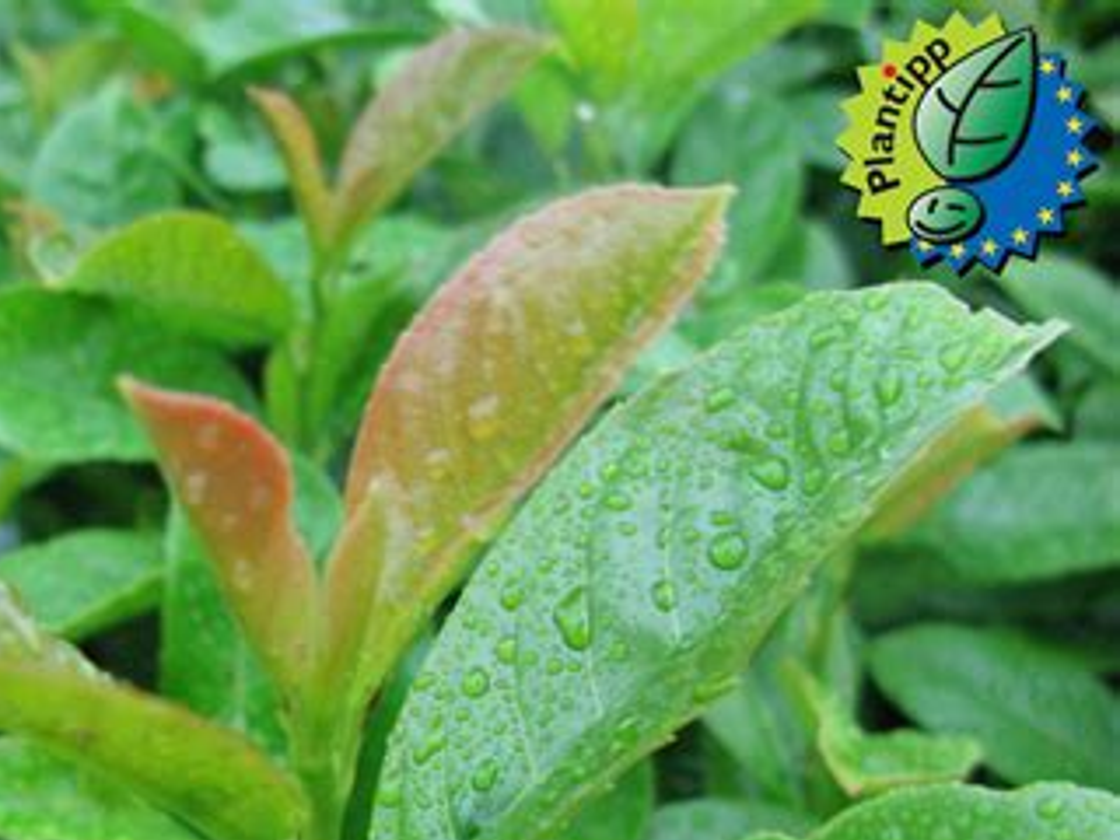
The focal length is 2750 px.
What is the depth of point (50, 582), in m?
0.425
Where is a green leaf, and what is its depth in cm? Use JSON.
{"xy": [656, 579], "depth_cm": 32.1}
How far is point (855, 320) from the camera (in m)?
0.321
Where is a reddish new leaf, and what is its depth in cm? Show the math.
Location: (498, 400)
Edges: (327, 694), (652, 190)
Span in pixels = √((652 - 327)² + (694 - 190)²) = 600 px
Physical span ≈ 6.7 cm
Distance from the camera = focal length × physical span / span in pixels = 2750 × 6.7 / 600 = 30.7 cm
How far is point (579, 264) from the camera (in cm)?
30.6
